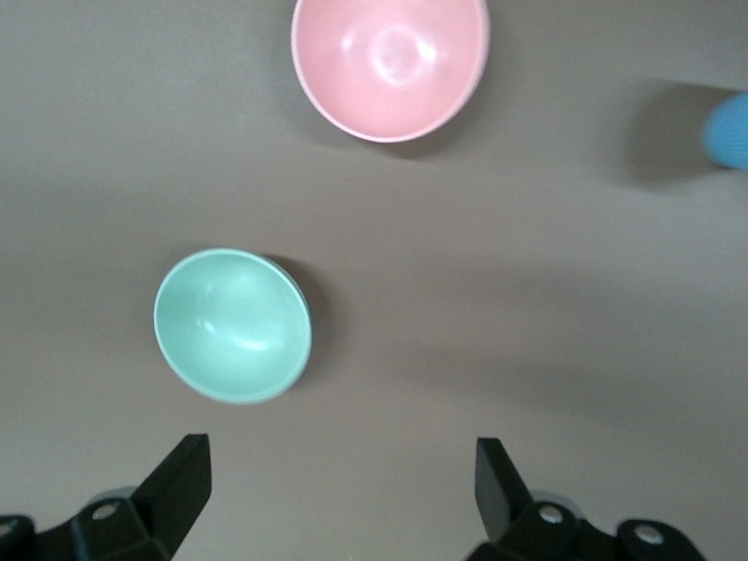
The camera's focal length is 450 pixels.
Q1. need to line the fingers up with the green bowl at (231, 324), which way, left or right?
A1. left

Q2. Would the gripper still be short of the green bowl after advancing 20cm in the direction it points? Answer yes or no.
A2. Yes.

